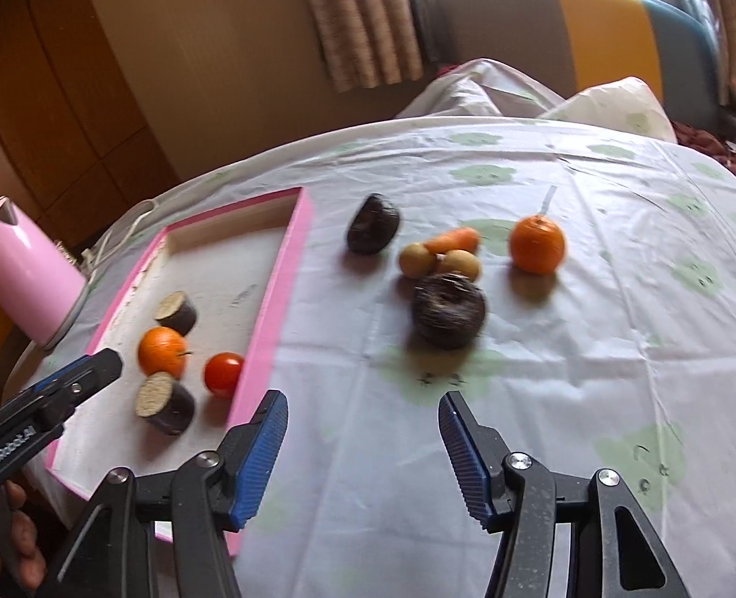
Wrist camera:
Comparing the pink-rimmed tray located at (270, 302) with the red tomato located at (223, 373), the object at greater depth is the pink-rimmed tray.
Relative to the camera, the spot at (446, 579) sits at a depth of 93 millimeters.
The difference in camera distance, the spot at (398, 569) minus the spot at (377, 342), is -89 millimeters.
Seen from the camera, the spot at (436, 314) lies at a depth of 167 millimeters.
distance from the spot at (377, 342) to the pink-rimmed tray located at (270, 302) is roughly 73 millimeters
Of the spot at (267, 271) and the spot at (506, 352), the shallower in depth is the spot at (506, 352).
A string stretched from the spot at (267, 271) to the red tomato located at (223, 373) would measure 113 millimeters.
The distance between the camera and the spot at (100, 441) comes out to 170 millimeters.
